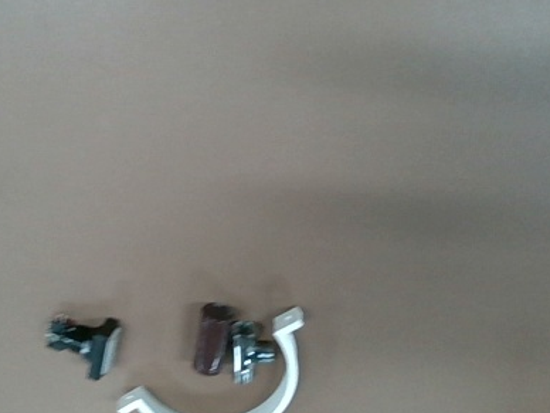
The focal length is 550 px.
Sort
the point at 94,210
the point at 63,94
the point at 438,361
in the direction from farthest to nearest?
the point at 438,361
the point at 94,210
the point at 63,94

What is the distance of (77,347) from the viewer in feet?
1.571

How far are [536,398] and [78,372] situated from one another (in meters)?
0.448

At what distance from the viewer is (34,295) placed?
0.476 m

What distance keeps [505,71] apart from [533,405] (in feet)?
1.077

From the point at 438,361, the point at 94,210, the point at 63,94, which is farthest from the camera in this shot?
the point at 438,361

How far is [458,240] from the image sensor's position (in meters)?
0.488

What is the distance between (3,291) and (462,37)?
1.427 feet

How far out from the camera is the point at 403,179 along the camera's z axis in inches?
18.31

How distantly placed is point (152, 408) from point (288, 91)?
1.057ft

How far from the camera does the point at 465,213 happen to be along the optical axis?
18.90 inches

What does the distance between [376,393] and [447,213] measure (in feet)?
0.628

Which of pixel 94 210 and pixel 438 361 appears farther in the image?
pixel 438 361

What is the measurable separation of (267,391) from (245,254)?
5.84 inches

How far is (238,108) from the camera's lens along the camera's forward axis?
434mm

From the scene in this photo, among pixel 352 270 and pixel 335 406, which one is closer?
pixel 352 270

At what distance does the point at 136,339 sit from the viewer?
500mm

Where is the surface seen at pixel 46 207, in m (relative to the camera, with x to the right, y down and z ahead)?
(-0.194, 0.001, 0.449)

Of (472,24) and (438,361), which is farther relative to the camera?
(438,361)

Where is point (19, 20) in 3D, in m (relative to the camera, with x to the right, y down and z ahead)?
(-0.190, -0.139, 0.398)

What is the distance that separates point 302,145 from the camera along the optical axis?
1.471 ft

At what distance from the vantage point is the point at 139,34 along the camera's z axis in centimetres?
40.9

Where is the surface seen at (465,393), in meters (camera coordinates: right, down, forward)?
(0.185, 0.183, 0.546)
